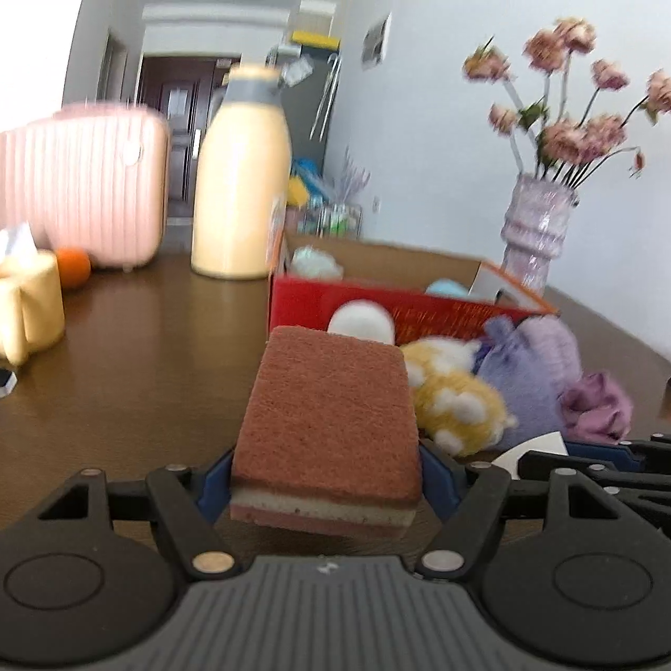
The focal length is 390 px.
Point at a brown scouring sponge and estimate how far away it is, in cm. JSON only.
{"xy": [325, 458], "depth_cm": 12.7}
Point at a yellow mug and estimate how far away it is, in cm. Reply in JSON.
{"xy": [18, 292], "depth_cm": 25.6}
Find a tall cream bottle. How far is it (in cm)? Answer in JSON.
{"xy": [246, 150], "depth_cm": 47.4}
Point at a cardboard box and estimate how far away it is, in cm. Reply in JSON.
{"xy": [391, 275], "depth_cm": 59.6}
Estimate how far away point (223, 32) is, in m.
3.301
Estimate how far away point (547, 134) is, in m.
0.478
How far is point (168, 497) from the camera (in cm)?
7.9
